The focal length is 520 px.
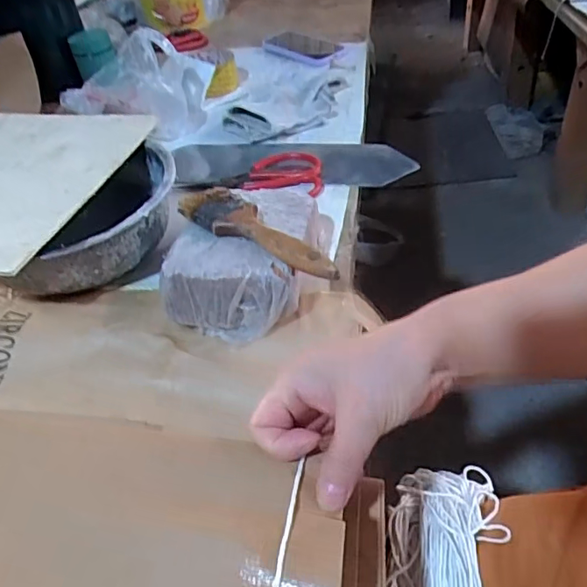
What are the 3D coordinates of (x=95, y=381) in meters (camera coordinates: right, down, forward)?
(-0.161, 0.071, 0.425)

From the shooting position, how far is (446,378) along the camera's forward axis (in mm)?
298

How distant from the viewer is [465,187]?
1.795 metres

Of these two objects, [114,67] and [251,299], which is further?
[114,67]

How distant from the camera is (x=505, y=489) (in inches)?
40.59

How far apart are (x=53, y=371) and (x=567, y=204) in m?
1.628

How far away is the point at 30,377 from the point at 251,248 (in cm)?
21.2

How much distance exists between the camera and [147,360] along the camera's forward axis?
0.437 metres

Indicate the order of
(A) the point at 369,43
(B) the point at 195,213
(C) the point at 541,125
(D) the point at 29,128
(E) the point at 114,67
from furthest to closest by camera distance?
(C) the point at 541,125 → (A) the point at 369,43 → (E) the point at 114,67 → (D) the point at 29,128 → (B) the point at 195,213

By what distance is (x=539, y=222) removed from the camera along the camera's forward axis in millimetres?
1592

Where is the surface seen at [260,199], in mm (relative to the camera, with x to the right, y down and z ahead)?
(-32, -91, 508)

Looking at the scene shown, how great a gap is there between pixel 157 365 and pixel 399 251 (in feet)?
4.153

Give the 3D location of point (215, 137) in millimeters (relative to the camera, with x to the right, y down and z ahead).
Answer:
(-113, -224, 757)

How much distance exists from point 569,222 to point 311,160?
125.3cm

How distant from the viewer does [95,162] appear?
0.551m

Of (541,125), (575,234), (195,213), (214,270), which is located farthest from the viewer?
(541,125)

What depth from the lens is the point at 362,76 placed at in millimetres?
872

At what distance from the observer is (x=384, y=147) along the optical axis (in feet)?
2.190

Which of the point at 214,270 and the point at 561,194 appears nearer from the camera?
the point at 214,270

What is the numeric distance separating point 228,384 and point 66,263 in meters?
0.186

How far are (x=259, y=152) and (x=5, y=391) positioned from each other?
0.451m

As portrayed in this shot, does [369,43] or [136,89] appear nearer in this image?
[136,89]

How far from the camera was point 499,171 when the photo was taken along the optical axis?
6.003 ft
